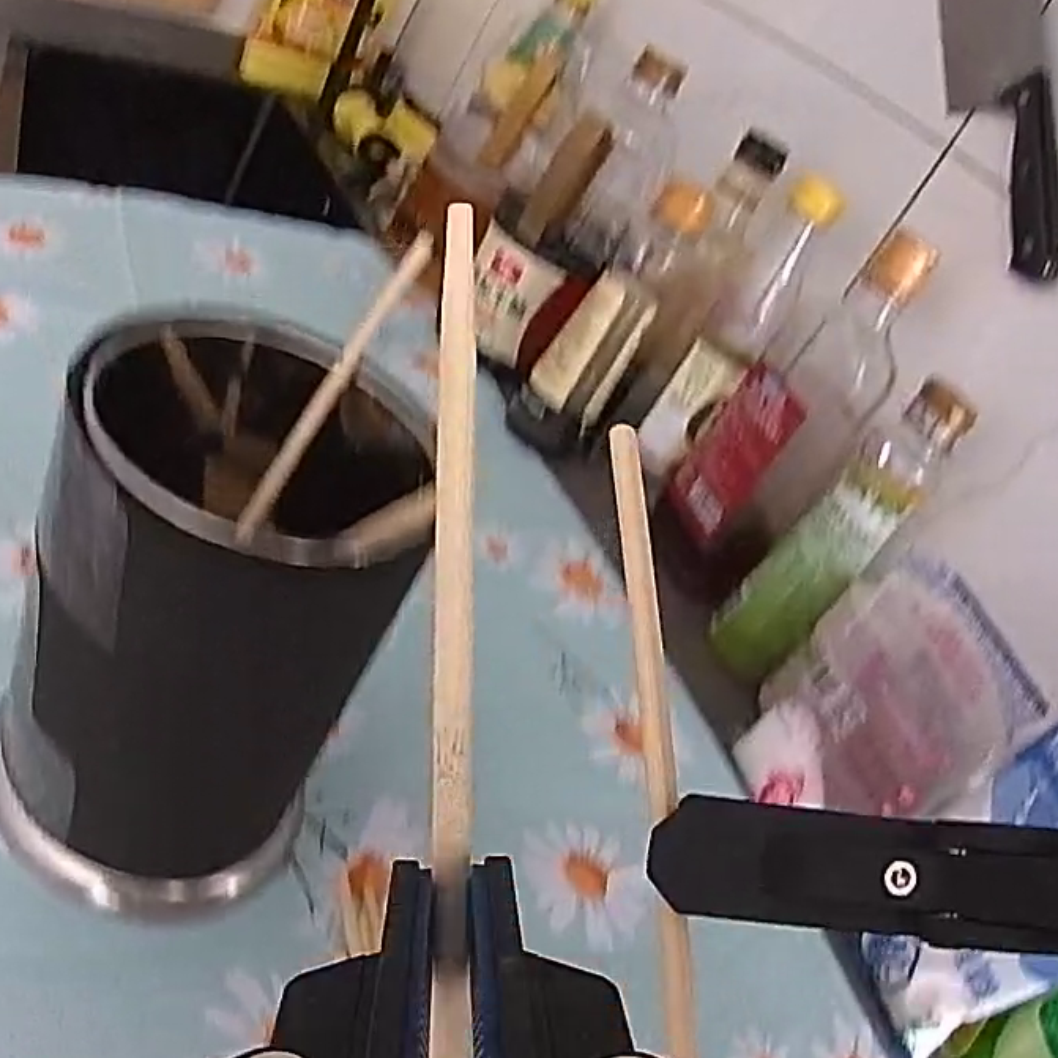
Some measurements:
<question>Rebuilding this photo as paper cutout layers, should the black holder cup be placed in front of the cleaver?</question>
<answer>Yes.</answer>
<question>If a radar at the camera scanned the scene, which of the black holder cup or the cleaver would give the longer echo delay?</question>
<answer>The cleaver.</answer>
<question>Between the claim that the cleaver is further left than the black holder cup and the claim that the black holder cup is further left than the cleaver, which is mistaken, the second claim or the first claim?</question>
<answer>The first claim.</answer>
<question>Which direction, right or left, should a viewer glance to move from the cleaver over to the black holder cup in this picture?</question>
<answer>Left.</answer>
